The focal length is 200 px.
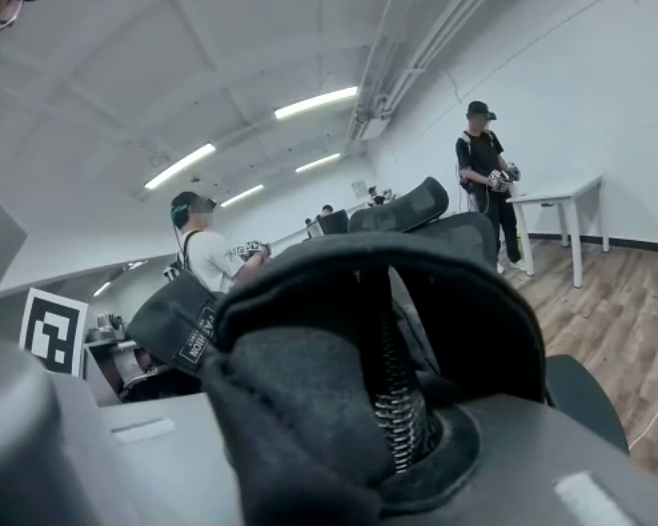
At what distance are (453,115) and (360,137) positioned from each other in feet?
8.289

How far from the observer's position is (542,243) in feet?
5.408

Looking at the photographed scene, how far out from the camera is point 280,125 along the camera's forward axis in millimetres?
3692

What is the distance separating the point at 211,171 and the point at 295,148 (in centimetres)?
226.5

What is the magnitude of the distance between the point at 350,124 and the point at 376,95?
2.827ft

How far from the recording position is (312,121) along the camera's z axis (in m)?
4.104

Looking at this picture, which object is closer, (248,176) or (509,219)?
(509,219)

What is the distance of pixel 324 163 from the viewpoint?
212.08 inches

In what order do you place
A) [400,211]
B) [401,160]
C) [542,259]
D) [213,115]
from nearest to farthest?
[400,211] → [542,259] → [213,115] → [401,160]

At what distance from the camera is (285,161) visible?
5.216 metres

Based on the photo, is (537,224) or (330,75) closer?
(537,224)

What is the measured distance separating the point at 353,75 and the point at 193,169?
152.96 inches

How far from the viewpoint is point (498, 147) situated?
4.615ft

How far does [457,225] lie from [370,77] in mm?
4134

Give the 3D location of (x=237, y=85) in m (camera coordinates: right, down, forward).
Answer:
(-1.511, -2.704, 2.423)

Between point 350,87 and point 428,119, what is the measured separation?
63.10 inches

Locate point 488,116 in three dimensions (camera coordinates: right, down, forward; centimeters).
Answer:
(136.7, -131.8, 119.7)

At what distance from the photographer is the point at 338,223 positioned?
2.309 meters

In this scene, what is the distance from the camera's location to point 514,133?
1.549m

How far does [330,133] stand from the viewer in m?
4.920

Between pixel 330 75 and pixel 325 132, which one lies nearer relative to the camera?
pixel 330 75

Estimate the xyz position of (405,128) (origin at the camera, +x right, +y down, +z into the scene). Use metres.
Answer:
(1.603, -2.970, 3.687)

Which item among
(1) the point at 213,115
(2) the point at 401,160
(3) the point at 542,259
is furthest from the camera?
(2) the point at 401,160
